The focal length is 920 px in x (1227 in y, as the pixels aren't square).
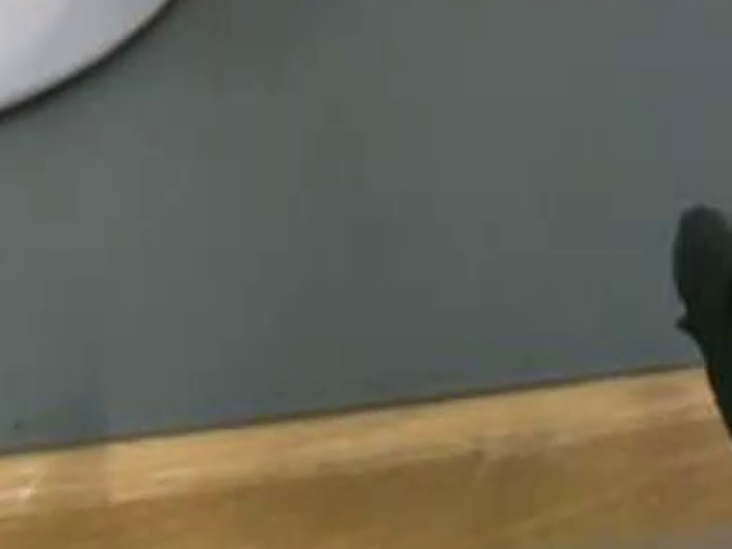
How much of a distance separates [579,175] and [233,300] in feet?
0.26

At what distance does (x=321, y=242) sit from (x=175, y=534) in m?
0.05

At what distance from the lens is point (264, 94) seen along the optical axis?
0.21 metres

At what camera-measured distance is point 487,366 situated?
16.2 cm

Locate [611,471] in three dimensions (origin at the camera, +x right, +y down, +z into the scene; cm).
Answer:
(4.1, 2.5, 16.2)

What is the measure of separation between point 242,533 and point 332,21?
0.403 ft

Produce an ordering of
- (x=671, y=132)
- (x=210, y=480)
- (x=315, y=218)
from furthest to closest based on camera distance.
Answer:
(x=671, y=132) > (x=315, y=218) > (x=210, y=480)

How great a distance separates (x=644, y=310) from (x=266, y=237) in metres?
0.07

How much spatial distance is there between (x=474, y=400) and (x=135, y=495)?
58 millimetres

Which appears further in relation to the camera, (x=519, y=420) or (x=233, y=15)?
(x=233, y=15)

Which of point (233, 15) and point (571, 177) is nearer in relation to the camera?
point (571, 177)

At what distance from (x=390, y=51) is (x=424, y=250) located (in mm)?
63

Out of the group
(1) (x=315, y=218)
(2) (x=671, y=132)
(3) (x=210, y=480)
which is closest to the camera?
(3) (x=210, y=480)

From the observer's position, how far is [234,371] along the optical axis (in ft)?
0.52

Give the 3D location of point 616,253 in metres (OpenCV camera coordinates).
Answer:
(0.048, -0.003, 0.184)

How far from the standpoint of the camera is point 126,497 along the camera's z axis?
0.464ft

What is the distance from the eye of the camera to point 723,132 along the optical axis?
8.48 inches

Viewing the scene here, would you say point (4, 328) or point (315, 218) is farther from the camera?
point (315, 218)

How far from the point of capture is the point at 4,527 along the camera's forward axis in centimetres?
13.8

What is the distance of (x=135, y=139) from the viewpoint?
0.654 feet

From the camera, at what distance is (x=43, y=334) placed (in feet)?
0.52

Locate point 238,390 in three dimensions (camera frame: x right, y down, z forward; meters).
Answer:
(-0.022, 0.015, 0.154)

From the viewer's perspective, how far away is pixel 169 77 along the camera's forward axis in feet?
0.71
